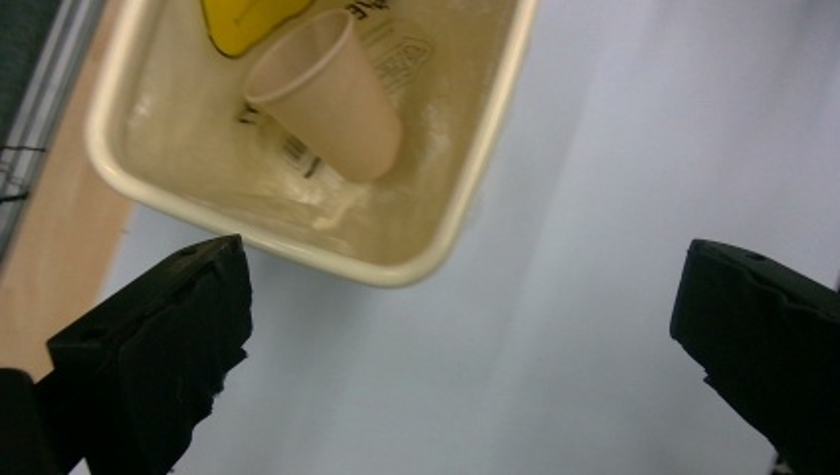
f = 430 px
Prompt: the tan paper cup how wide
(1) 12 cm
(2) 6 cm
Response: 2

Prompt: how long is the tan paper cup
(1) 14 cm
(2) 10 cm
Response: 2

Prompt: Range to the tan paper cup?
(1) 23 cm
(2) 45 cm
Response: 1

